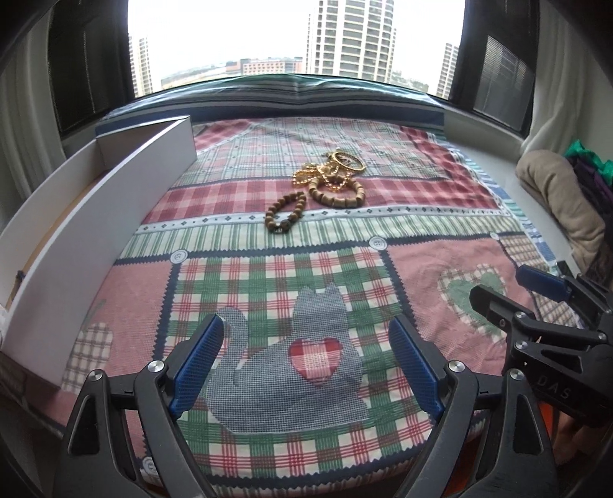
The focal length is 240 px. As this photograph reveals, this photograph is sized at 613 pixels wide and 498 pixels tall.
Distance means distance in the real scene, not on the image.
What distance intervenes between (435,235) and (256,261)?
0.240 meters

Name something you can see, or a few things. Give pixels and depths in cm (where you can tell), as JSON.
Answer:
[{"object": "small brown round-bead bracelet", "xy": [285, 213]}, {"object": "gold bangle", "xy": [348, 161]}, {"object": "white open-topped box", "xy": [95, 199]}, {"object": "chunkier tan wooden-bead bracelet", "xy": [337, 193]}, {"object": "patchwork quilt", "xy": [306, 276], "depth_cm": 24.5}]

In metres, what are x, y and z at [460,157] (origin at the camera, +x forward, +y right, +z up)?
(0.497, 0.420, 0.259)

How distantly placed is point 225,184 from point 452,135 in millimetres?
778

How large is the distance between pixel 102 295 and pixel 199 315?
0.471 ft

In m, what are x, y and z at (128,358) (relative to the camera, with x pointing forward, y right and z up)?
(0.163, -0.168, -0.100)

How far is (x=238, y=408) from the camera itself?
0.486 ft

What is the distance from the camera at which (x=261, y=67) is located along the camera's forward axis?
59.9cm

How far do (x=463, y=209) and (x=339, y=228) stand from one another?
25.1 centimetres

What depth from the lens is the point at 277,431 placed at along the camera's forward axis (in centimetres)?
14.0

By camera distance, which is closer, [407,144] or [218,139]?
[218,139]

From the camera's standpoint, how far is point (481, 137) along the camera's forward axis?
642mm

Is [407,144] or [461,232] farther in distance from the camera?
[407,144]

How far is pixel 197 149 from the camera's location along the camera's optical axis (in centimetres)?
45.8

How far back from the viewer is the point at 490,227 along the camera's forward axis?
1.071ft

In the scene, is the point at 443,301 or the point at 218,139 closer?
the point at 443,301

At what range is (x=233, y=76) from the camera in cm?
59.7

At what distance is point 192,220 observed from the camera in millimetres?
296
